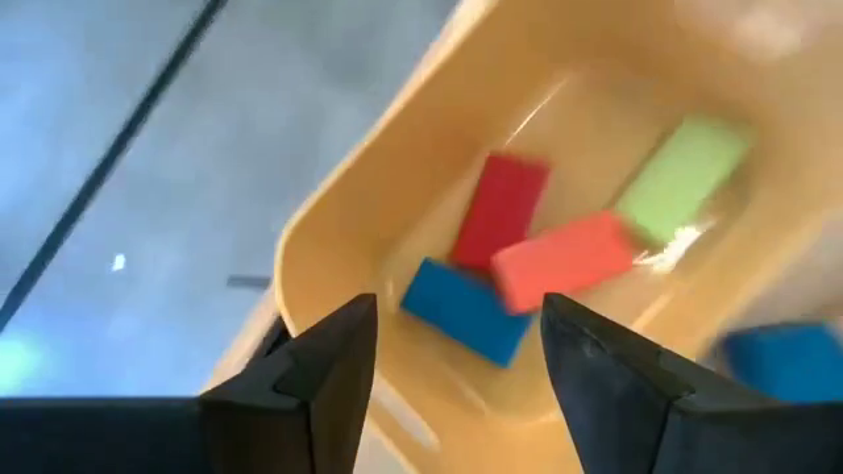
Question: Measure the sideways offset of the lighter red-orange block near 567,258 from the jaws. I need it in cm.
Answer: 5.2cm right

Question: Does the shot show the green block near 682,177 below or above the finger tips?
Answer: above

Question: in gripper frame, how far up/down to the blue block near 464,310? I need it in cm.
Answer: 4.4cm down

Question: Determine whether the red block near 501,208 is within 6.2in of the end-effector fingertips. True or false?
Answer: true

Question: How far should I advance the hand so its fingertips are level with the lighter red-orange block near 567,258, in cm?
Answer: about 7.7cm

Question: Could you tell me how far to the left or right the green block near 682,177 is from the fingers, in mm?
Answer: 104mm right

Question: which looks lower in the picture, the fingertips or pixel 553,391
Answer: pixel 553,391

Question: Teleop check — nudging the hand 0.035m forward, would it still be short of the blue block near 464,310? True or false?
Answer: true

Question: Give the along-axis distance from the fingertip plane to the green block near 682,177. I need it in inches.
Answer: about 3.6in

